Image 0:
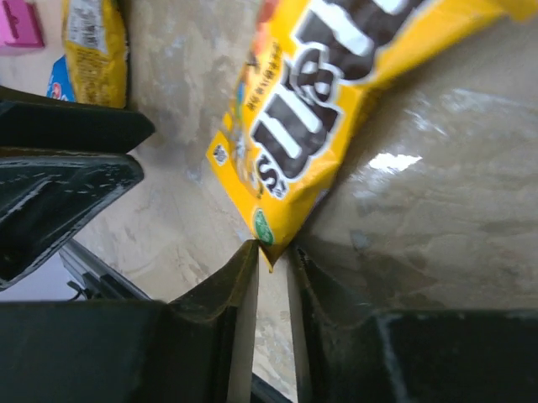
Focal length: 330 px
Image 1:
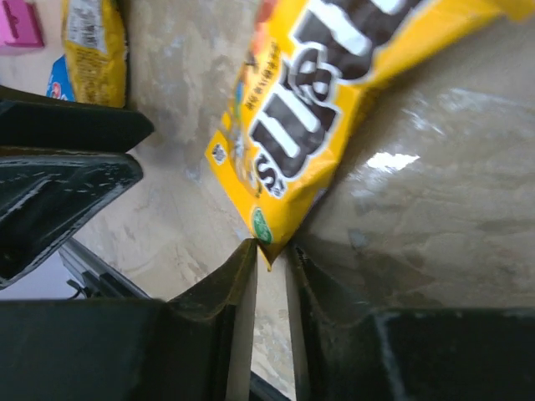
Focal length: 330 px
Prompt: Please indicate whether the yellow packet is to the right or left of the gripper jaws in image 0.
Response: Left.

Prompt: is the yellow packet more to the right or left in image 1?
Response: Left.

